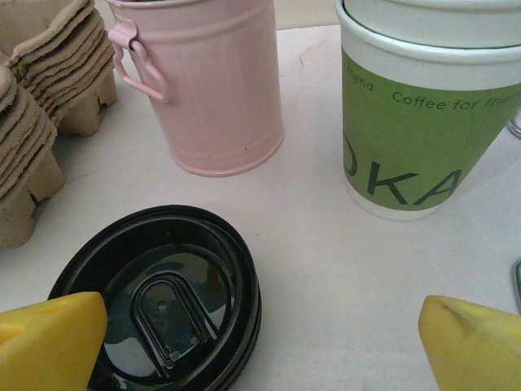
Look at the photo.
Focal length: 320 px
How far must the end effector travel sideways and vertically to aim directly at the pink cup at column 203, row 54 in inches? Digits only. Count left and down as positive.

[+1.2, -2.5]

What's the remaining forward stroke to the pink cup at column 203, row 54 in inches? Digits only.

4.1

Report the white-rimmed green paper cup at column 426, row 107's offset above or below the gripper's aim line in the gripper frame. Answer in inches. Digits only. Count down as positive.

-1.9

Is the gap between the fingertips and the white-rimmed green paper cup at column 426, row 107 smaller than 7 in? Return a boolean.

True

